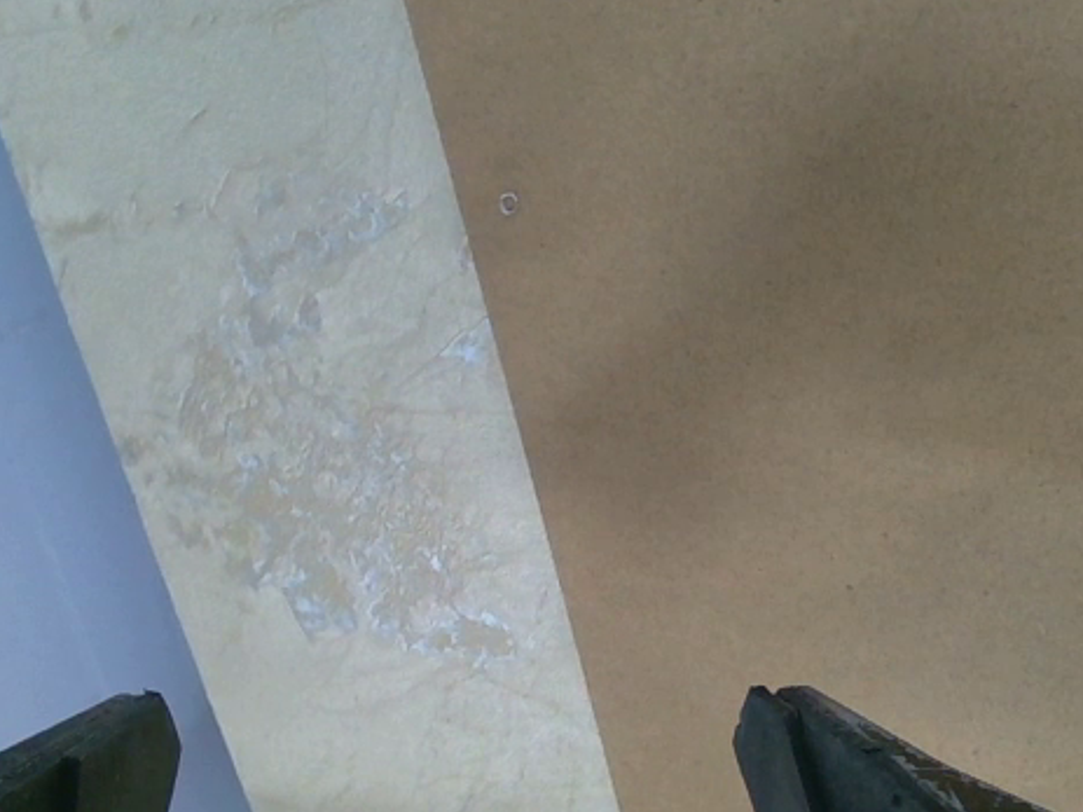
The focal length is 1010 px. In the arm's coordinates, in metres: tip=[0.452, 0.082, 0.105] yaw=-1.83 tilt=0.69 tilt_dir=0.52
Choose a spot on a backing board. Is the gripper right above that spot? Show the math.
Backing board: pixel (1035, 391)
Spot straight below the gripper: (677, 539)
Gap right in the picture ~ 0.064 m
Gap up in the picture ~ 0.040 m
Picture right, in the arm's axes = (cos(yaw), sin(yaw)) = (cos(-1.83), sin(-1.83)) = (-0.256, -0.967)
Picture up, in the arm's axes = (-sin(yaw), cos(yaw)) = (0.967, -0.256)
Move = gap right * picture right + gap up * picture up = 0.064 * (-0.256, -0.967) + 0.040 * (0.967, -0.256) = (0.022, -0.072) m
Goal = tip + move = (0.452, 0.082) + (0.022, -0.072) = (0.474, 0.010) m
Distance to move = sqrt(0.022**2 + (-0.072)**2) = 0.075 m
Lined up (within 0.02 m)? 0.075 >= 0.02, so no
